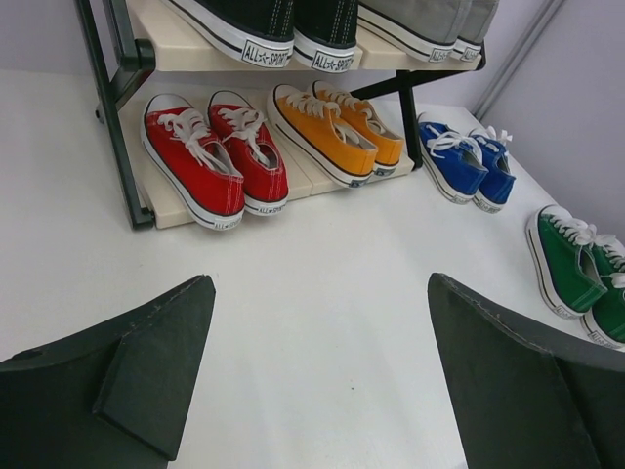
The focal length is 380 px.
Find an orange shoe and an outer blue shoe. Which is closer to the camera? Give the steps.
Orange shoe: at (309, 122), depth ≈ 60.2 cm
Outer blue shoe: at (452, 155), depth ≈ 70.8 cm
Compare the depths: 60.2 < 70.8
Closer to the camera: orange shoe
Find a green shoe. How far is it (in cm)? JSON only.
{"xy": [561, 238], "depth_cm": 63.3}
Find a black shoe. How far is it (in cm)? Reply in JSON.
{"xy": [252, 31], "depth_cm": 29.6}
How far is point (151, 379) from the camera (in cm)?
9.6
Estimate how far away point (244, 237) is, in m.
0.503
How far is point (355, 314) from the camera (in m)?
0.477
